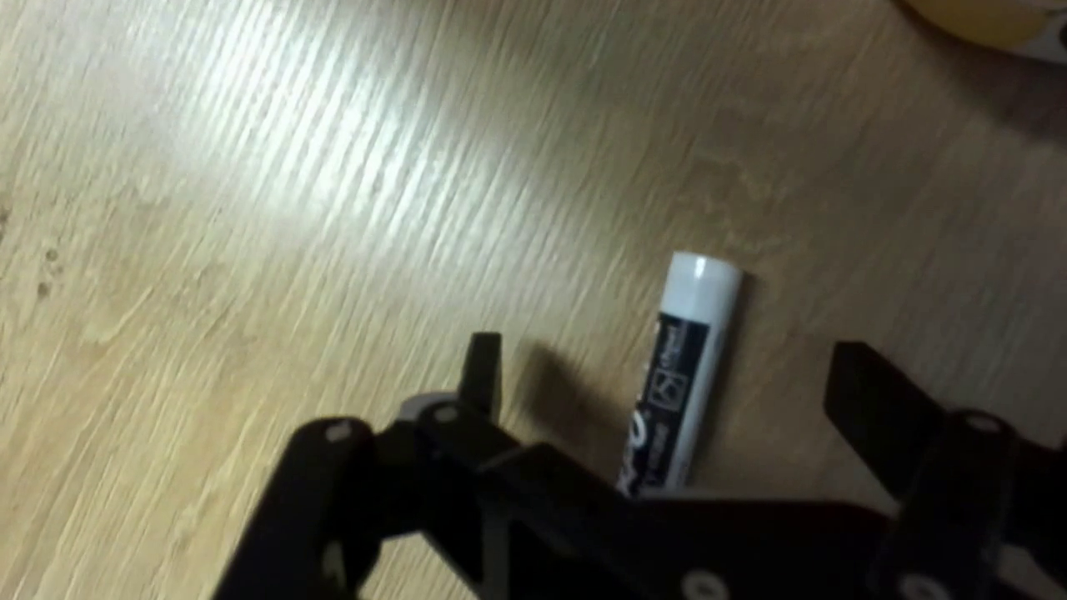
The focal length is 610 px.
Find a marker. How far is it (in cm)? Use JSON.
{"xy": [702, 288], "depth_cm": 16.7}
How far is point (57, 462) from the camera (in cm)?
20.6
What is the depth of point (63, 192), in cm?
20.2
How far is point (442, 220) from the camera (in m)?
0.183
